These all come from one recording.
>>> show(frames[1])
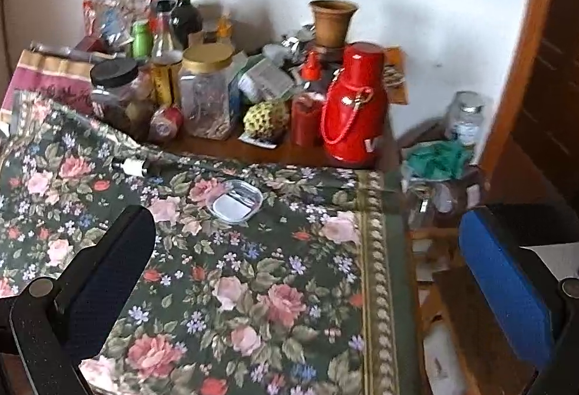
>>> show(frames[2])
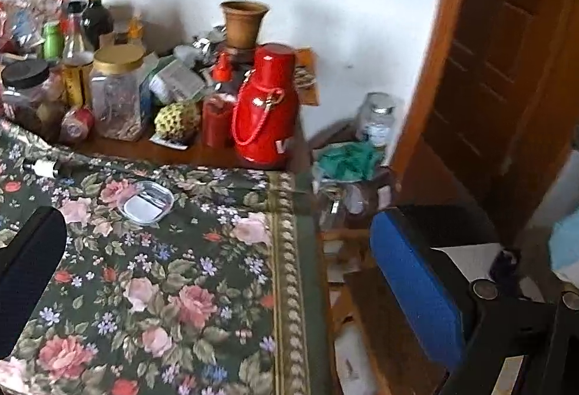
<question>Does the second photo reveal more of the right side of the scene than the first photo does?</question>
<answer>Yes</answer>
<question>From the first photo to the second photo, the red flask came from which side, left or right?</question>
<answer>Right</answer>
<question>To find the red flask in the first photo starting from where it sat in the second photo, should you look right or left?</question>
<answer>Right</answer>
